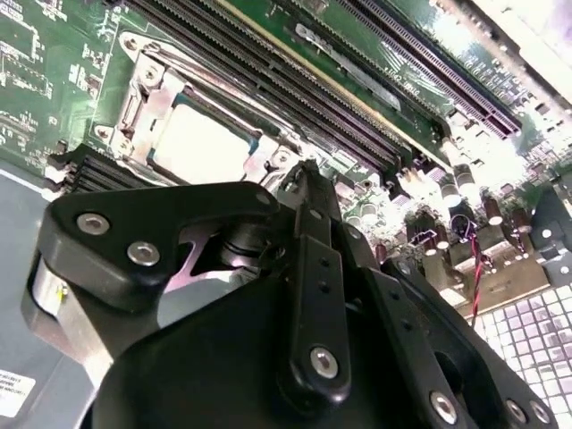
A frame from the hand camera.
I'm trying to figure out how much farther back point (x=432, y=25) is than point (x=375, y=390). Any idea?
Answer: 54 mm.
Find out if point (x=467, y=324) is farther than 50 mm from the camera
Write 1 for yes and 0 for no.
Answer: 1
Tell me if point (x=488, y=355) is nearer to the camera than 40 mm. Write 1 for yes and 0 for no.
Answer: 0
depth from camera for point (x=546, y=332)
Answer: 155 mm.
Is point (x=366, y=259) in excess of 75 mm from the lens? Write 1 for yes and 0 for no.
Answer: 1
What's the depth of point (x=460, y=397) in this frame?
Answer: 87 mm.
